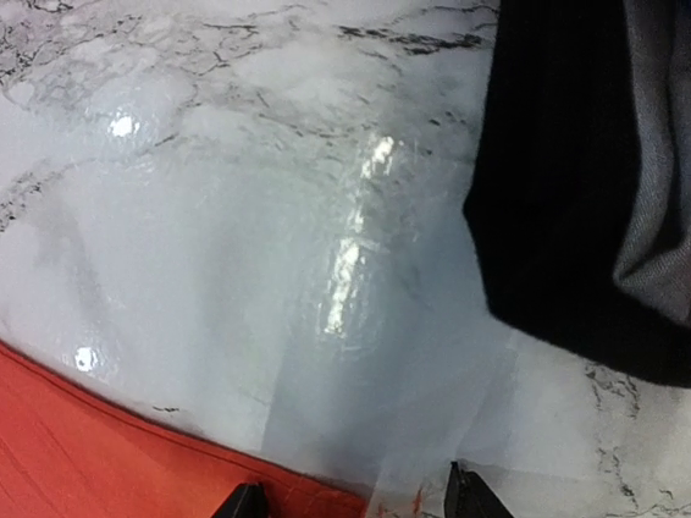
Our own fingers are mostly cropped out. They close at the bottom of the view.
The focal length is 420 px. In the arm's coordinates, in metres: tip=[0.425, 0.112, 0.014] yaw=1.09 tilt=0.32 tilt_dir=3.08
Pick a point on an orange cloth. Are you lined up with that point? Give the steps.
Orange cloth: at (88, 495)
Going straight down, the gripper lands at: (356, 492)
Offset right in the image ≈ -0.090 m
Offset up in the image ≈ -0.019 m
Image right, in the arm's axes = (cos(yaw), sin(yaw)) = (cos(1.09), sin(1.09)) = (0.462, 0.887)
Image up, in the arm's axes = (-sin(yaw), cos(yaw)) = (-0.887, 0.462)
Move = offset right * image right + offset up * image up = -0.090 * (0.462, 0.887) + (-0.019) * (-0.887, 0.462) = (-0.025, -0.089) m
Target = tip + move = (0.425, 0.112) + (-0.025, -0.089) = (0.400, 0.023) m
Distance to move = sqrt((-0.025)^2 + (-0.089)^2) = 0.092 m
Lined up (within 0.02 m)? 0.092 >= 0.02, so no
